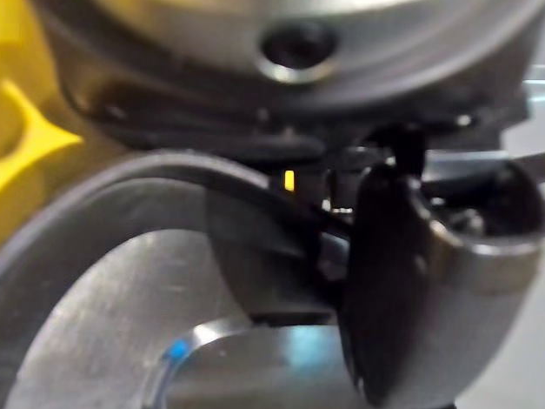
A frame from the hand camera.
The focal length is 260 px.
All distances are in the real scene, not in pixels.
- How far from point x=512, y=283 is point x=43, y=70? Round it.
- about 15 cm
- Check whether the distance from the camera to point x=512, y=283 exceeds 2 cm.
- yes
- How far is point x=9, y=227 from where the picture was taken? Round it.
- about 8 cm
- Is it point x=43, y=70 or point x=193, y=154 that's closer to the camera?
- point x=193, y=154
